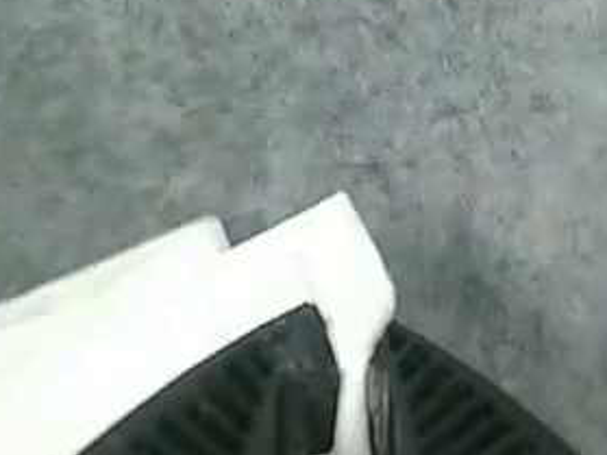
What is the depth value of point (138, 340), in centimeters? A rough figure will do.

15 cm.

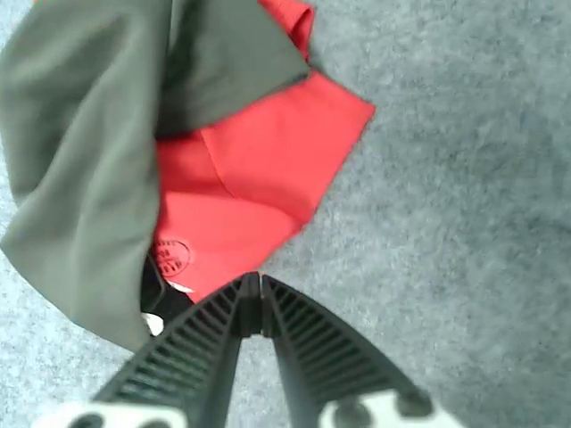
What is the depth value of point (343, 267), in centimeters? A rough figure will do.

27 cm.

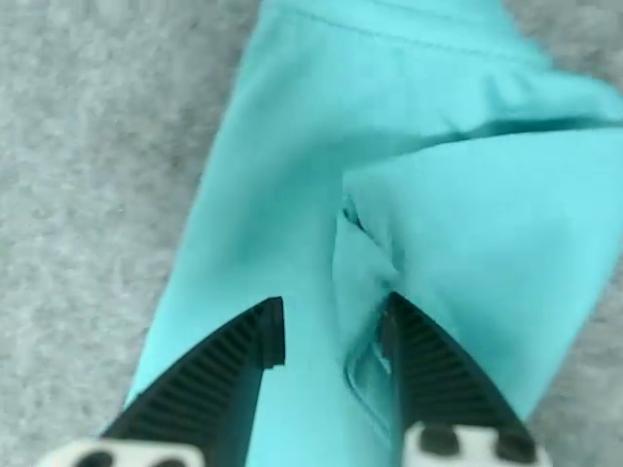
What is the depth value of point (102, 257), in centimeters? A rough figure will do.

17 cm.

